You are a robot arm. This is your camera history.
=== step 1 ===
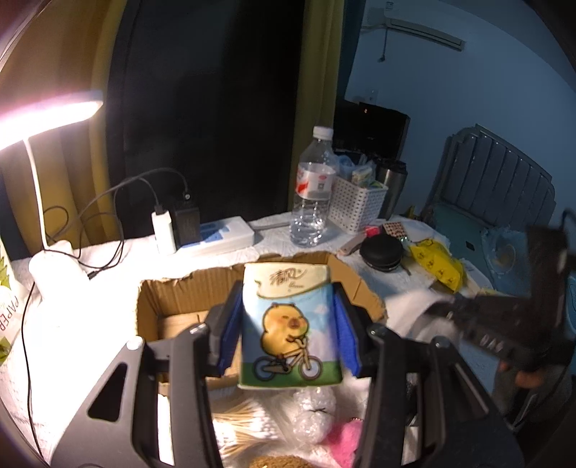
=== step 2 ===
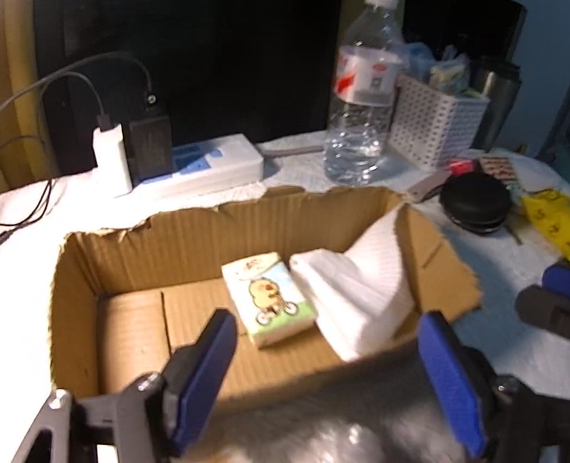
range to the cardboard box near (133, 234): 21.8cm
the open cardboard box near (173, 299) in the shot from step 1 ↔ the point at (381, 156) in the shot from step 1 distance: 180.0cm
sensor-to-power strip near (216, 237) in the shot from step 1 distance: 37.2cm
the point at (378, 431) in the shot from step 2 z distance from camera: 18.5cm
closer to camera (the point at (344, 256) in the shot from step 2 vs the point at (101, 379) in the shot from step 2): the point at (101, 379) in the shot from step 2
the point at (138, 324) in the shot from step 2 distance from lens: 22.4cm
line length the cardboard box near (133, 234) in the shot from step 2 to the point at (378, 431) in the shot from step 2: 21.1cm
